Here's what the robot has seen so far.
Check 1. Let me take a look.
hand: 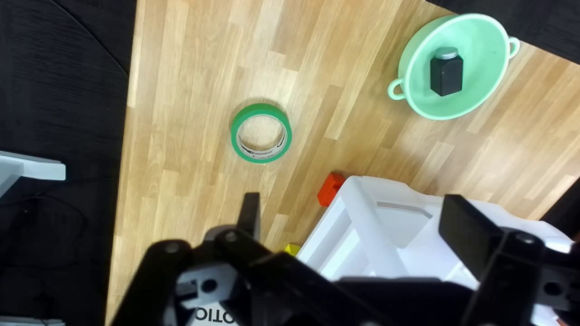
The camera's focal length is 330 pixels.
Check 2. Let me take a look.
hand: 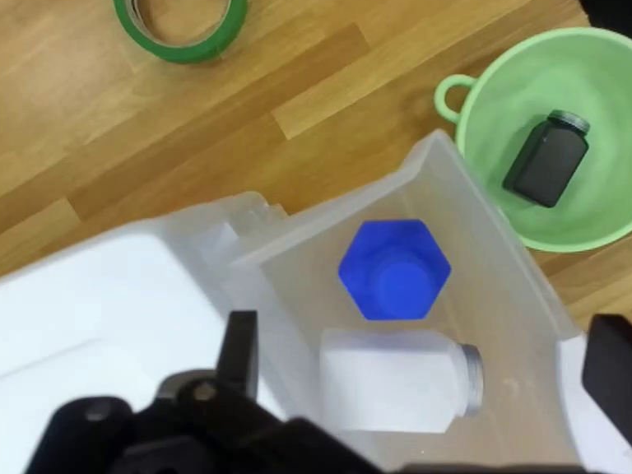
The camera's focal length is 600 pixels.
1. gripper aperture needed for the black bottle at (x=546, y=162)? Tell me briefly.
Best guess: 1.7 inches.
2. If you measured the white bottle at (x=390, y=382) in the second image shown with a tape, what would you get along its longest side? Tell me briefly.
2.6 inches.
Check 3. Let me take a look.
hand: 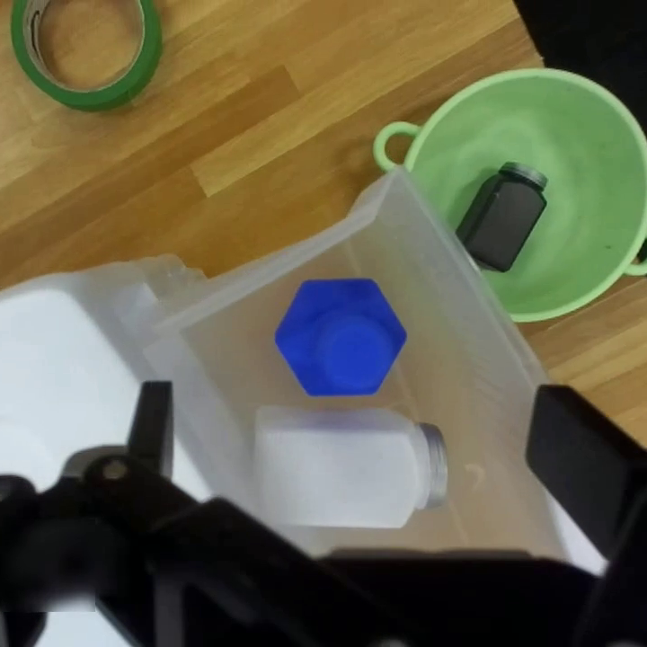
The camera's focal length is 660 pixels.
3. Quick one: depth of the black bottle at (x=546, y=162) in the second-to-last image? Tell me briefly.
Around 17.6 inches.
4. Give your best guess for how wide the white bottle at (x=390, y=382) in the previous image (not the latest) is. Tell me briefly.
1.6 inches
